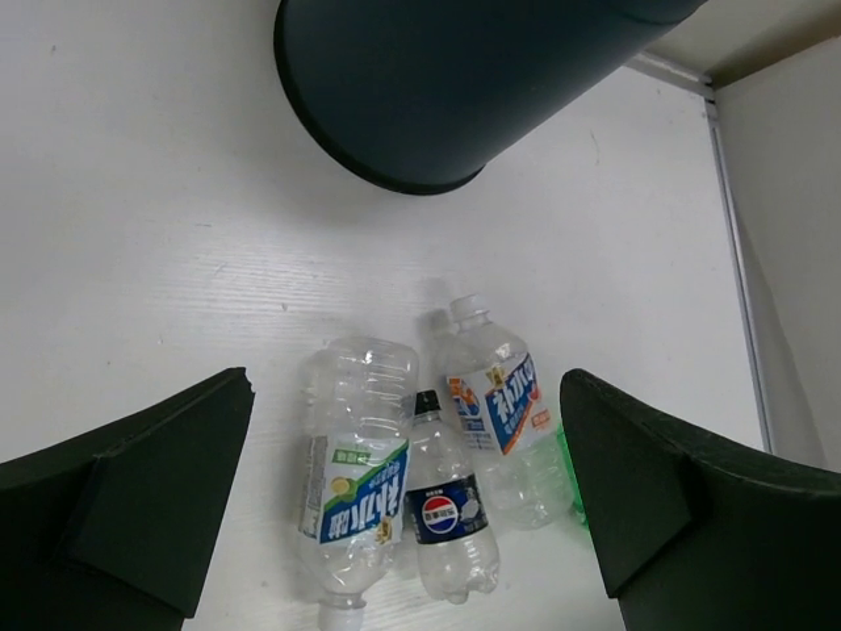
Robot, how far forward along the approach axis is the bin @ 447,79 from your fingertips?
Approximately 24.4 centimeters.
Horizontally speaking, is the bin @ 447,79 right of the tool tip? Yes or no?
Yes
